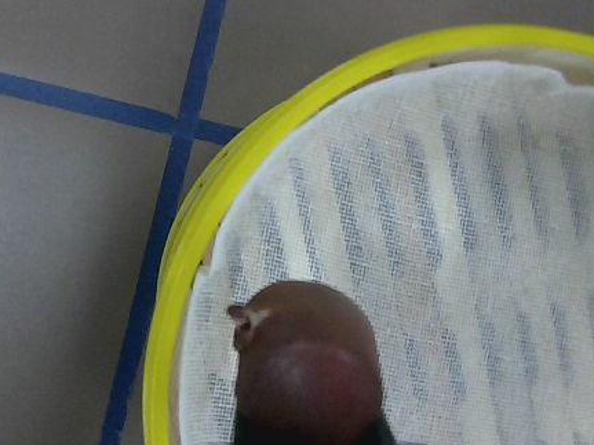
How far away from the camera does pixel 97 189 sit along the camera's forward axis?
29.6 centimetres

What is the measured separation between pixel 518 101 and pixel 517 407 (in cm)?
11.2

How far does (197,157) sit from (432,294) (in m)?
0.130

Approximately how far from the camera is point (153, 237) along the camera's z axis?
0.301 meters

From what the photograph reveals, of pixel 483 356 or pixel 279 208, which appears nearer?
pixel 279 208

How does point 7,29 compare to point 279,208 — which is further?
point 7,29

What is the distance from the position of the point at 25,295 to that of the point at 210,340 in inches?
5.14

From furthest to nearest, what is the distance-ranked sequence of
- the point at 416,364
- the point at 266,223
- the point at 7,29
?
the point at 7,29 > the point at 416,364 > the point at 266,223

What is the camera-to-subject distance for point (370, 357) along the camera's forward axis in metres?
0.141

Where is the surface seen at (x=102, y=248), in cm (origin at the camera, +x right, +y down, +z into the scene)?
(-9.2, 1.3, 29.9)

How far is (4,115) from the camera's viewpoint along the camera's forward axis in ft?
0.937

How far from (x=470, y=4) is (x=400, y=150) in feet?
0.440

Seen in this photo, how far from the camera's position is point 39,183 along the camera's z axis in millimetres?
291

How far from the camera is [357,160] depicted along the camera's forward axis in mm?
220

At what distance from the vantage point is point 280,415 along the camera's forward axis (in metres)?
0.131

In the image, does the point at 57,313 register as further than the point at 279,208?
Yes

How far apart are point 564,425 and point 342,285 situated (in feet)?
0.331

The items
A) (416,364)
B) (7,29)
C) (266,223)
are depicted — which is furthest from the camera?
(7,29)

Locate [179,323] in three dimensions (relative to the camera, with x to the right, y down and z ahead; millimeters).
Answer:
(-35, 30, 191)

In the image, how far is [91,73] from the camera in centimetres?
29.0

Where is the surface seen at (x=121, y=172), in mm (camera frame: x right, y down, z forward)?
(-83, -23, 297)

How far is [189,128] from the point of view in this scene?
300mm
